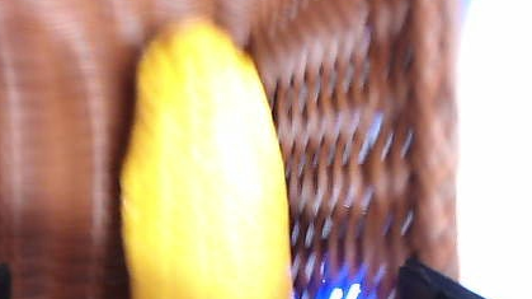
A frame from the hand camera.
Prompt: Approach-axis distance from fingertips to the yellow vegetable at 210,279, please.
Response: Close to 0.050 m.

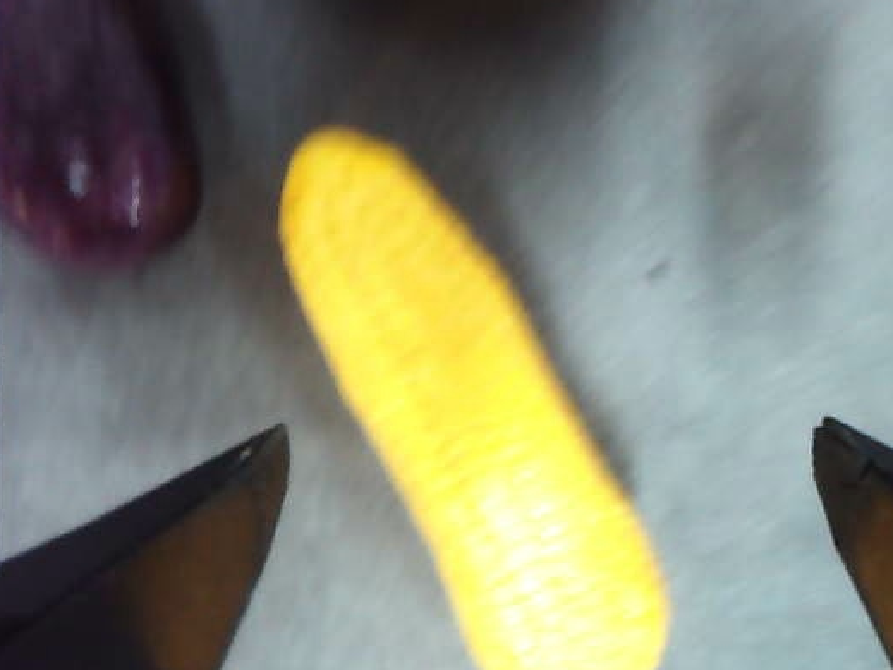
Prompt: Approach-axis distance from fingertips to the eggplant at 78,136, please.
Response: Close to 0.016 m.

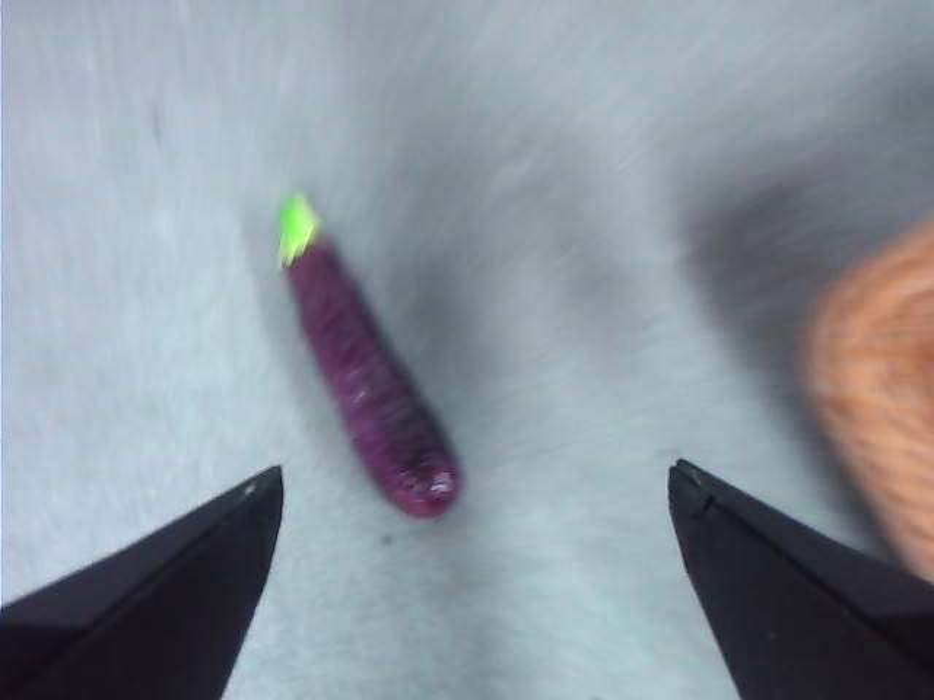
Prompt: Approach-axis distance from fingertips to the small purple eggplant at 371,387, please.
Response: Close to 0.165 m.

